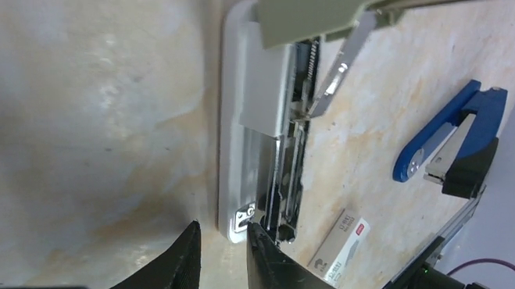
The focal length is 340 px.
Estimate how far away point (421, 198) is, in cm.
39.9
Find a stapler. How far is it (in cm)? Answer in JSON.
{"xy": [463, 125], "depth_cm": 31.2}
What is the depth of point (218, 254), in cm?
17.5
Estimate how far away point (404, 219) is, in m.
0.39
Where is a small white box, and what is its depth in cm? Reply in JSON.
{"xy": [351, 228], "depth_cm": 25.0}
